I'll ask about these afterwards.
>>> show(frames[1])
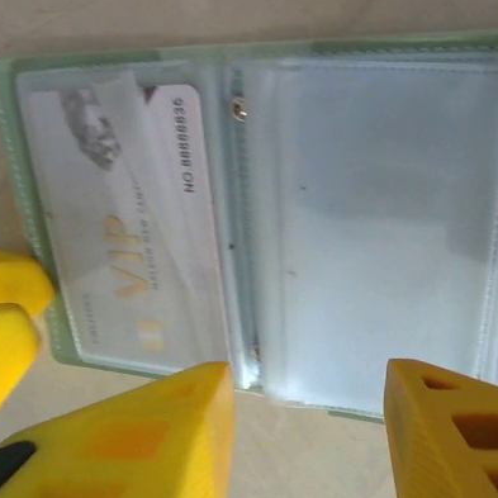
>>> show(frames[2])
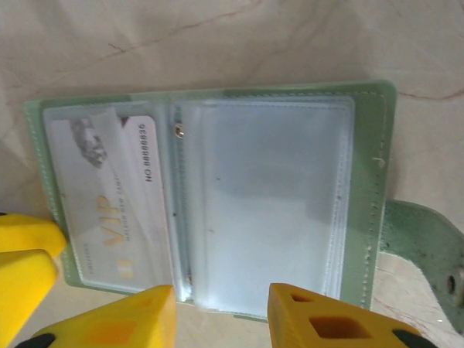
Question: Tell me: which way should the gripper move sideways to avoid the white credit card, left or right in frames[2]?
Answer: right

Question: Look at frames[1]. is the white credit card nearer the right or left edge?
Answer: left

